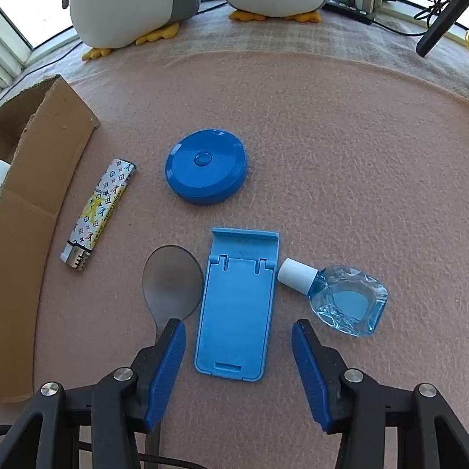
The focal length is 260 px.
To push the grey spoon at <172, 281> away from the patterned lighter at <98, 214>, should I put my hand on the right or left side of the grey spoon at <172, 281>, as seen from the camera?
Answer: left
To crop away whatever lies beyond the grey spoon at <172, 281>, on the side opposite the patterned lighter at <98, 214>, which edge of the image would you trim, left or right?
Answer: right
